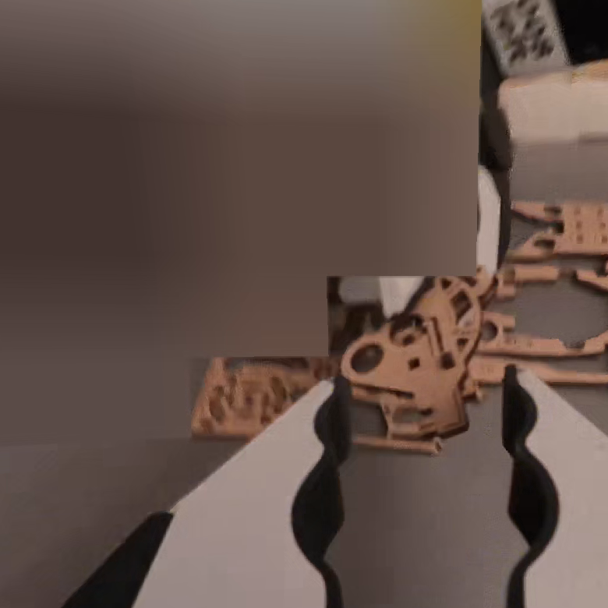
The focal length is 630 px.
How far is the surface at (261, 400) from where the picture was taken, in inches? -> 10.2in
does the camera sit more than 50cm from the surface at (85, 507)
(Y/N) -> N
